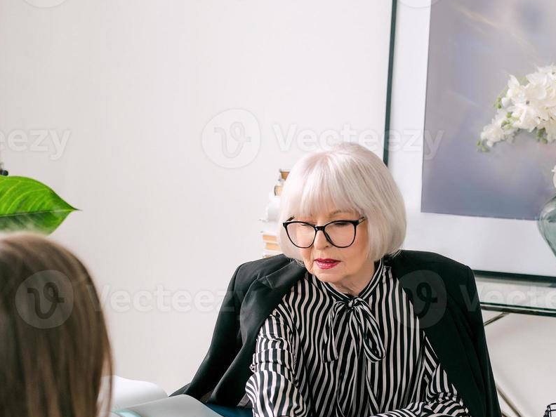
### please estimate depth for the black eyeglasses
2.38 m

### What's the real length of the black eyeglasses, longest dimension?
0.13 m

